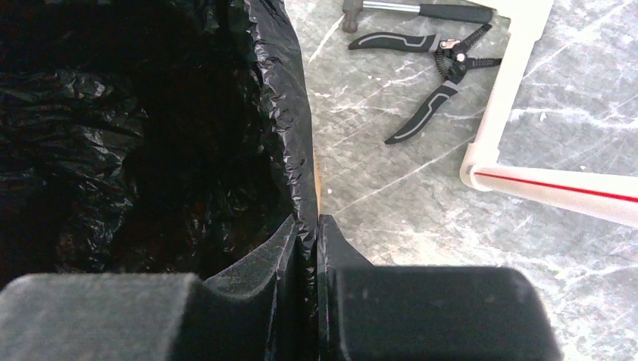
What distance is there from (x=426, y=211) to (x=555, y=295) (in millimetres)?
191

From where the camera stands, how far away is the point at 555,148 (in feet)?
1.246

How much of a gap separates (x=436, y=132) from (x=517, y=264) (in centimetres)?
19.1

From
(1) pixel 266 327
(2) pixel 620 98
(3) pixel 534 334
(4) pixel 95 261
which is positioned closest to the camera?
(3) pixel 534 334

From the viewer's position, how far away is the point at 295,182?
0.106m

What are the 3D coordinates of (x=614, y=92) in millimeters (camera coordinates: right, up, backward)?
(340, 101, -368)

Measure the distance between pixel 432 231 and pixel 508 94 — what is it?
6.99 inches

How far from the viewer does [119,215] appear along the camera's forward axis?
263 millimetres

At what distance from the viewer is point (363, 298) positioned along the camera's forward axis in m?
0.035

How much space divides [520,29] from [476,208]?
205 millimetres

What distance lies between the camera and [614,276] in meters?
0.388

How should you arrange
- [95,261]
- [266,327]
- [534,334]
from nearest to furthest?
[534,334]
[266,327]
[95,261]

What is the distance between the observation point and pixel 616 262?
0.387m

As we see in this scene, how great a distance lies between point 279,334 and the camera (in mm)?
84

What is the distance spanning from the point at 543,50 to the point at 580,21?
0.163 ft

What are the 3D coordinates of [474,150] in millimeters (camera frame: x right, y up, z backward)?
(175, 34, -364)

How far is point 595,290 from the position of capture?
39.2cm

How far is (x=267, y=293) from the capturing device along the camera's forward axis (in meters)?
0.068

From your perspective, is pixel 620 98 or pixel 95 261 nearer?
pixel 95 261

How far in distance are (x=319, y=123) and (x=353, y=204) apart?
108mm

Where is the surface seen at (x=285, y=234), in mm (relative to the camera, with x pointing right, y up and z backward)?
(-11, -18, -113)

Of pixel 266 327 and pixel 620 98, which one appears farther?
pixel 620 98

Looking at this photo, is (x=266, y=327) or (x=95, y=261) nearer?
(x=266, y=327)
